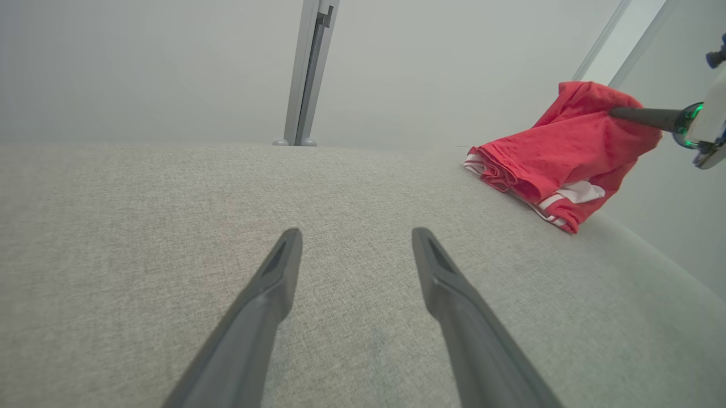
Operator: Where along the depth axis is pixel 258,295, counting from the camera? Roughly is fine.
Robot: 7 cm.
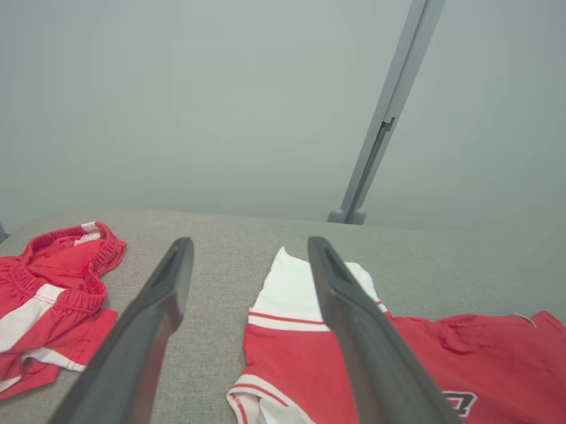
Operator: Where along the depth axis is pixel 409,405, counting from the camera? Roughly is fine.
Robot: 5 cm.
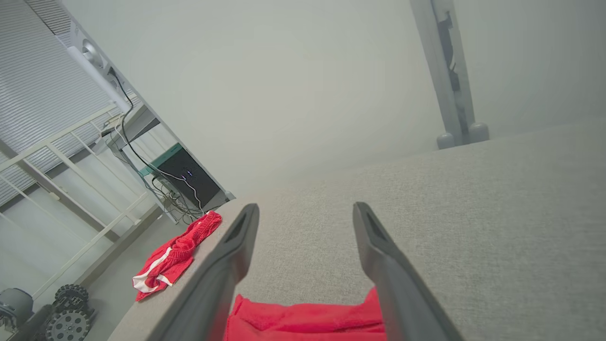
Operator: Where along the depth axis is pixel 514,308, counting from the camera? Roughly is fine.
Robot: 16 cm.
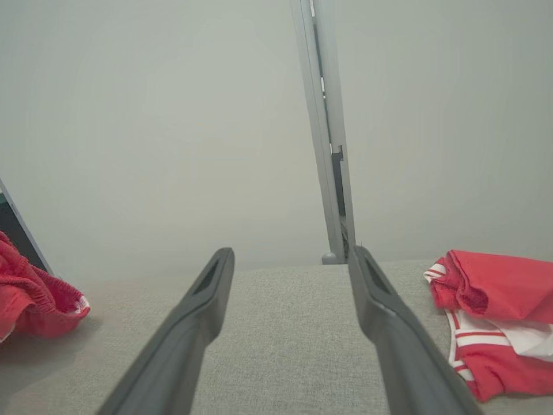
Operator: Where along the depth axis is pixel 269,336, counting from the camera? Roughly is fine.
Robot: 29 cm.
